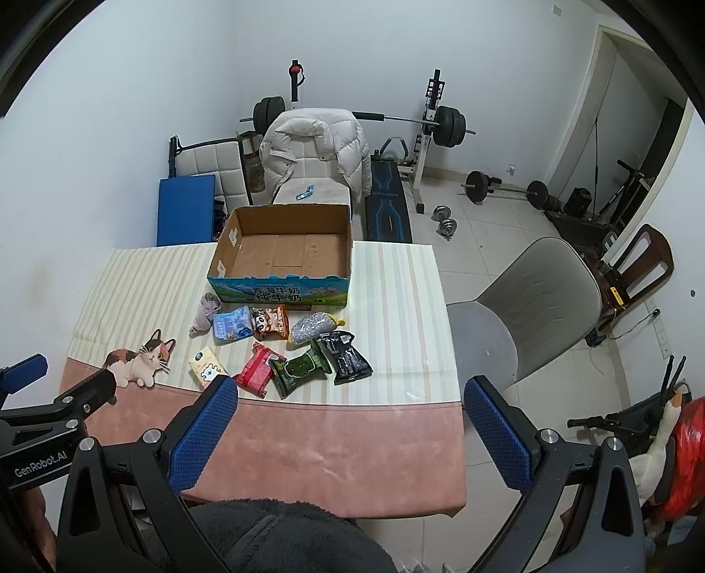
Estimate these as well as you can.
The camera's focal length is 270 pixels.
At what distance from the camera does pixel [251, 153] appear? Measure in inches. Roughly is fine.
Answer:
67 in
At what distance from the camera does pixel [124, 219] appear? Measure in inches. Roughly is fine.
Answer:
30 in
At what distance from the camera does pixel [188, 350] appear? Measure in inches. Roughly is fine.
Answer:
21 in
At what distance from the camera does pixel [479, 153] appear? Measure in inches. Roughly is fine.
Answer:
74 in
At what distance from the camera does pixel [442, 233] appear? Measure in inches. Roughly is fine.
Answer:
69 in
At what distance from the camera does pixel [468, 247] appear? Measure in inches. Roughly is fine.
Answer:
67 in
